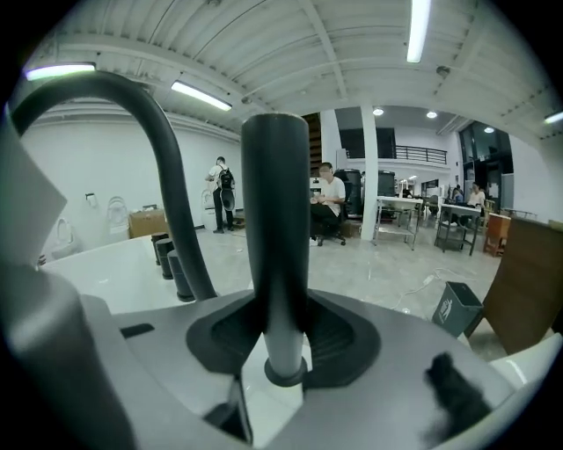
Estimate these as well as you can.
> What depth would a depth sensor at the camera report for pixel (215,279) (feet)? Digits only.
4.0
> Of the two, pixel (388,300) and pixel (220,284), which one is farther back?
pixel (220,284)
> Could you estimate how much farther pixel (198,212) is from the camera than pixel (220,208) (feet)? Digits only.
1.5
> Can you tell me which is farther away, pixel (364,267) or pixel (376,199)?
pixel (376,199)
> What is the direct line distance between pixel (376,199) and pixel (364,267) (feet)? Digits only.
4.4
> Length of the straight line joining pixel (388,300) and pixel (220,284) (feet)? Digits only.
5.0
